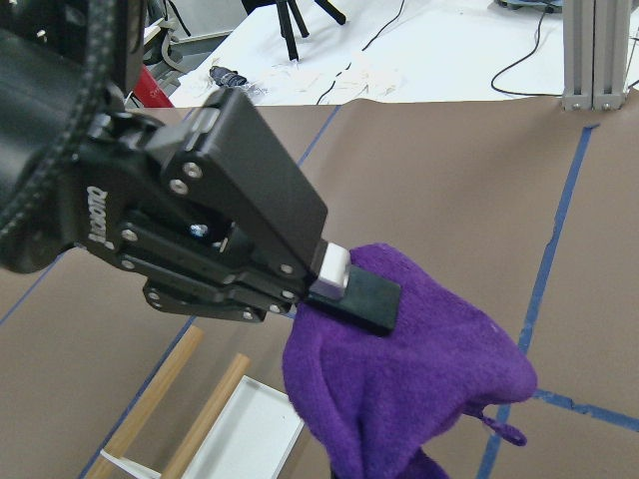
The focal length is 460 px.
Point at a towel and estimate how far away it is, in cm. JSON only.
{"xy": [373, 396], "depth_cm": 16.9}
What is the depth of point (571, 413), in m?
0.377
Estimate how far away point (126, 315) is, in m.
0.683
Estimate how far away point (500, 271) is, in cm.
48.6
